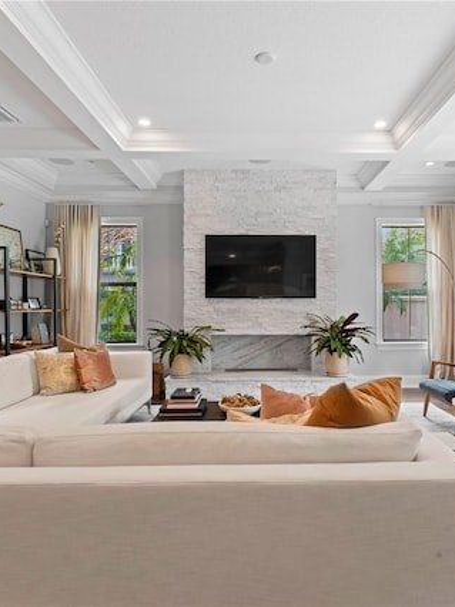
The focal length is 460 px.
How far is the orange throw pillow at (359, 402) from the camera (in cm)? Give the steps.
Edges: (311, 410), (401, 398)
Real span ≈ 30.0 cm
Apparent span = √((401 - 311)² + (410 - 398)²) = 91 px
Distance = focal length · real span / apparent span = 460 · 30.0 / 91 = 151.6 cm
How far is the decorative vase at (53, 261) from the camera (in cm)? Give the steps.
Edges: (54, 246), (52, 274)
Real span ≈ 34.1 cm
Apparent span = √((54 - 52)² + (274 - 246)²) = 28 px
Distance = focal length · real span / apparent span = 460 · 34.1 / 28 = 560.2 cm
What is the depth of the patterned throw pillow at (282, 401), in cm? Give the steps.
Edges: (260, 401), (310, 401)
Real span ≈ 20.6 cm
Apparent span = 310 - 260 = 50 px
Distance = focal length · real span / apparent span = 460 · 20.6 / 50 = 189.5 cm
